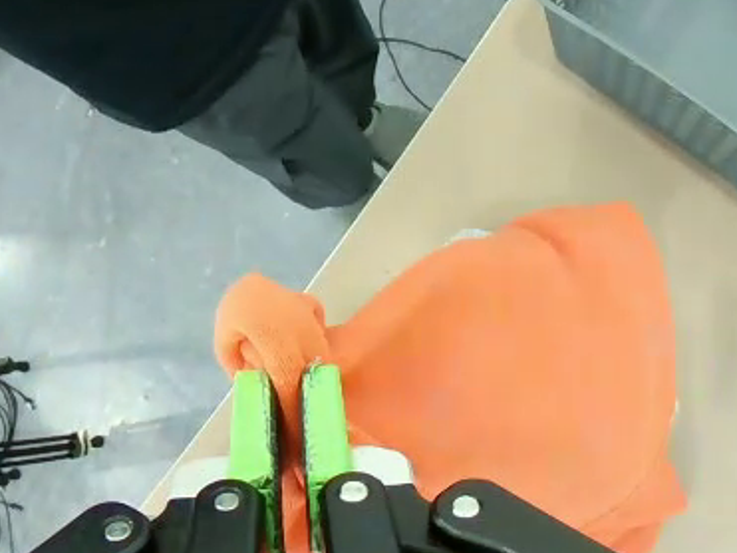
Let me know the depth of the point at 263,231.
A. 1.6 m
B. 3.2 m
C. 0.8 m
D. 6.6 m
A.
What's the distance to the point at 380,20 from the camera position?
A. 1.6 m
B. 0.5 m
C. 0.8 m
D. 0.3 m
A.
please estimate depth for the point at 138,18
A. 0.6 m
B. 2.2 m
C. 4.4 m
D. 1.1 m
A.
